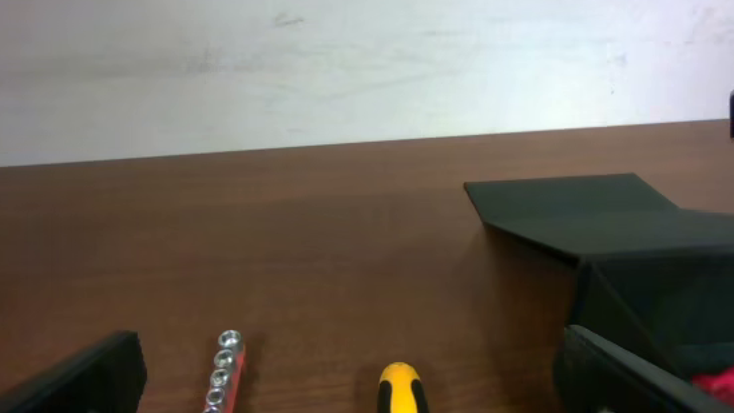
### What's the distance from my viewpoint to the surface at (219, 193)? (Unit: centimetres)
50.0 centimetres

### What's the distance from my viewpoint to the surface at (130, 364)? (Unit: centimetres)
8.9 centimetres

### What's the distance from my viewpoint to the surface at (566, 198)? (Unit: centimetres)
47.2 centimetres

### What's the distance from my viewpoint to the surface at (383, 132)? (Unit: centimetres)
60.6 centimetres

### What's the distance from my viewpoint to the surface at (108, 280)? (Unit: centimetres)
37.1 centimetres

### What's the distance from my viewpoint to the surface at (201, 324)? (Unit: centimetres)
32.8 centimetres

